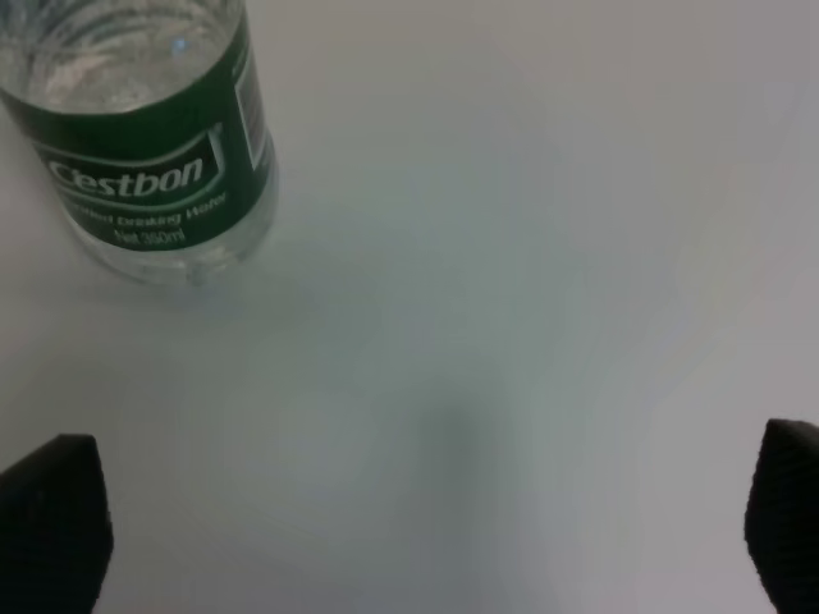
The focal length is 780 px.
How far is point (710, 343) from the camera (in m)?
0.223
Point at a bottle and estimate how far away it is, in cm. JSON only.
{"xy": [147, 142], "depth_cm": 15.6}
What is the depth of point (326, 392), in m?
0.203
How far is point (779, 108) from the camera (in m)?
0.273
